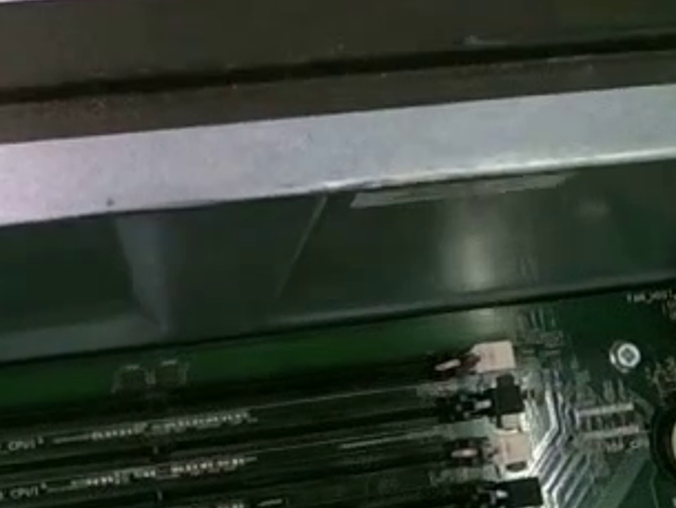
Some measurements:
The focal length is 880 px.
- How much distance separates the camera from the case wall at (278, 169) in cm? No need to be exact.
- It's 7 cm away.
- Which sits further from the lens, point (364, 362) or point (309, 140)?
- It's point (364, 362).
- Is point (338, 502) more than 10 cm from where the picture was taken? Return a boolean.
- true
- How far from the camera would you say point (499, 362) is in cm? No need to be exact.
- Depth: 21 cm.
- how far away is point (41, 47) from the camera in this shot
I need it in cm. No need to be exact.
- Depth: 7 cm.
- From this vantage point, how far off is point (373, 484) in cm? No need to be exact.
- That's 21 cm.
